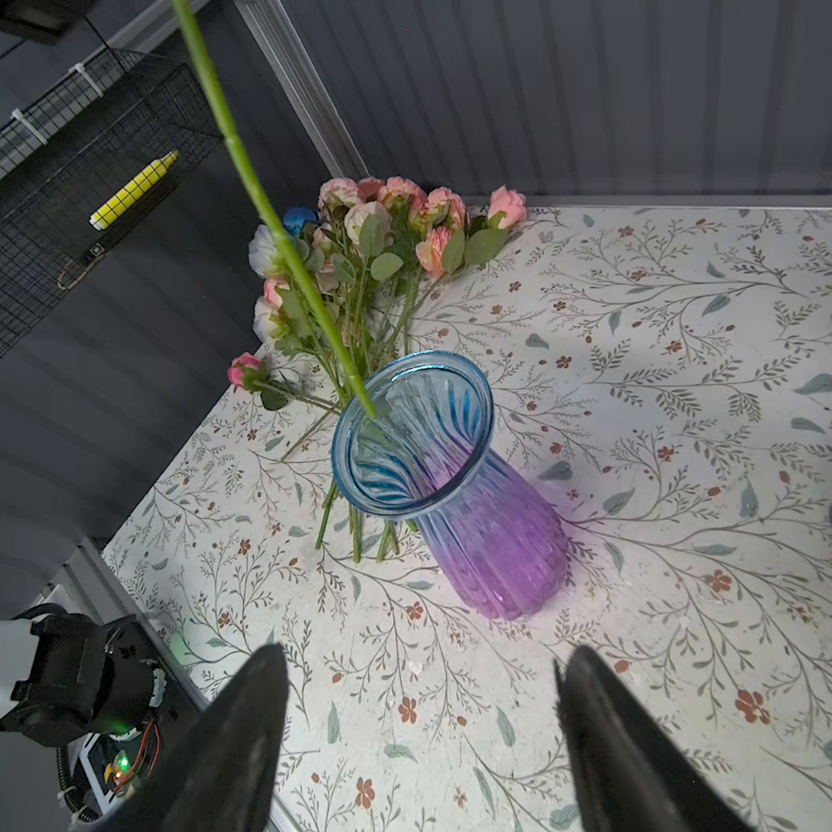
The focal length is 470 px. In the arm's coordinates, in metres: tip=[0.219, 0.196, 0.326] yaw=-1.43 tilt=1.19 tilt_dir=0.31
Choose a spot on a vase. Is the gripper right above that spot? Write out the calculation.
Vase: at (419, 469)
Spot straight below the gripper: (604, 772)
Error right in the image ≈ -0.063 m
Error up in the image ≈ 0.143 m
Image right, in the arm's axes = (cos(yaw), sin(yaw)) = (cos(-1.43), sin(-1.43)) = (0.140, -0.990)
Image up, in the arm's axes = (-sin(yaw), cos(yaw)) = (0.990, 0.140)
Move = error right · image right + error up · image up = -0.063 · (0.140, -0.990) + 0.143 · (0.990, 0.140) = (0.133, 0.082) m
Goal = tip + move = (0.219, 0.196) + (0.133, 0.082) = (0.352, 0.278) m
Length of the move = √(0.133² + 0.082²) = 0.156 m
Lined up (within 0.02 m)? 0.156 ≥ 0.02, so no
